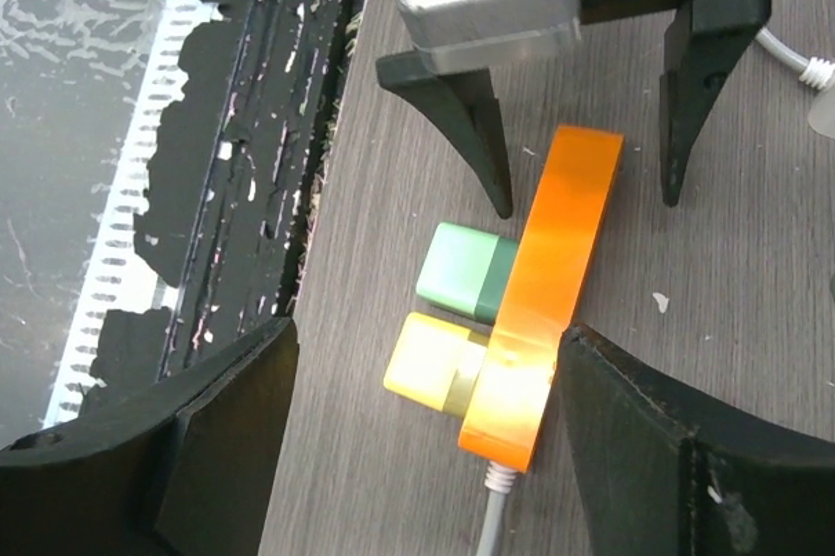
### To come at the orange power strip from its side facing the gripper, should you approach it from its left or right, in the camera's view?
Left

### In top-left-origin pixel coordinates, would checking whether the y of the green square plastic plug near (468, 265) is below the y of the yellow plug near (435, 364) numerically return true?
Yes

